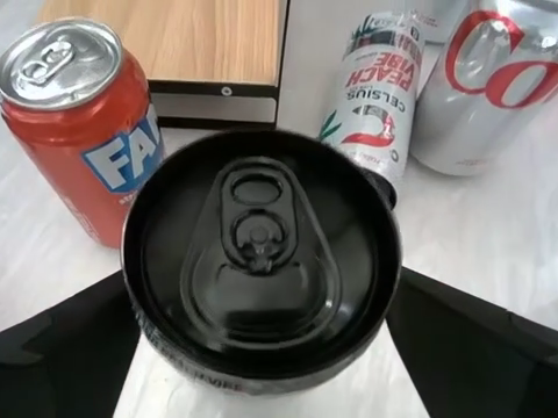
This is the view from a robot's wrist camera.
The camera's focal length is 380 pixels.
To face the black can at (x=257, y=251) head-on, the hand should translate 4 millimetres left and 21 millimetres up.
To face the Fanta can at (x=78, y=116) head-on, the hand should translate 65 millimetres left and 42 millimetres up.
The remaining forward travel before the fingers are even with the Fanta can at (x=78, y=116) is 46 millimetres.
